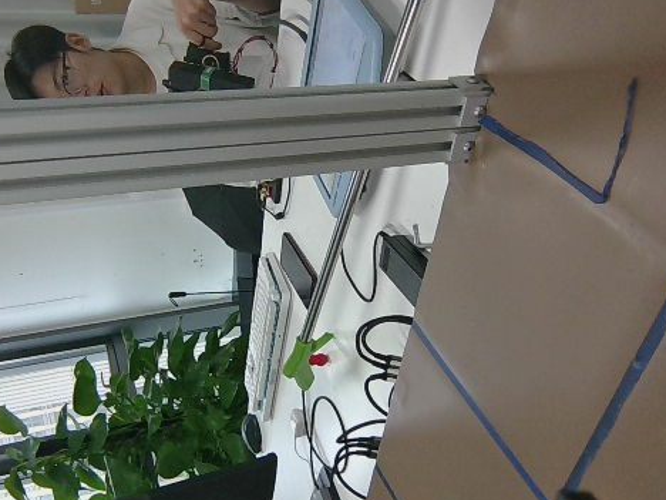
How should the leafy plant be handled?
Move it gently so its leaves and stems don't get torn.

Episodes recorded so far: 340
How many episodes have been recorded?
So far, 340 episodes have been recorded.

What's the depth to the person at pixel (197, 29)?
about 127.8 cm

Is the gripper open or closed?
The gripper can't be seen clearly enough here to say whether it is open or closed.

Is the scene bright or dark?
Bright

